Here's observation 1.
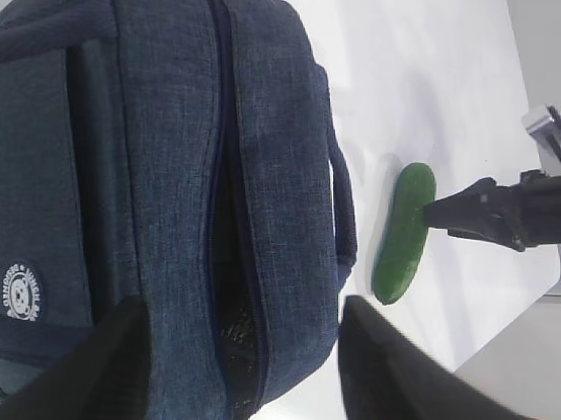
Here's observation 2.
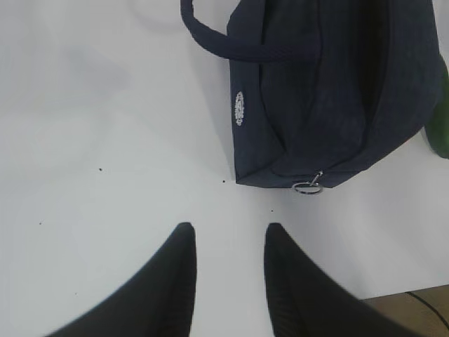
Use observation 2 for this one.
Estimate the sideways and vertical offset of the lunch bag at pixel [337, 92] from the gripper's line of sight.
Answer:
Right: 2.9 inches and up: 1.2 inches
